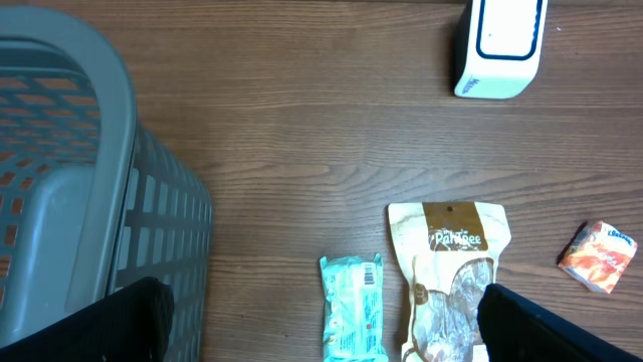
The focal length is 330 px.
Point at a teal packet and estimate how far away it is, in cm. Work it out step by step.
Pixel: (352, 276)
Edges: (324, 310), (382, 308)
Span in pixels = sqrt((382 - 324)^2 + (310 - 308)^2) = 58 px
Physical span: about 6.8 cm
Distance from the camera = focal length * physical span / span in pixels = 330 * 6.8 / 58 = 38.7 cm
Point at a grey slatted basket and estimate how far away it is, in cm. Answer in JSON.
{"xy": [105, 204], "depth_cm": 13.1}
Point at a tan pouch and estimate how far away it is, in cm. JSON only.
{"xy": [452, 235], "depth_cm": 39.0}
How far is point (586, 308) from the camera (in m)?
0.405
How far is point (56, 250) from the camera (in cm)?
38.1
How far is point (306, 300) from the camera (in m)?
0.412
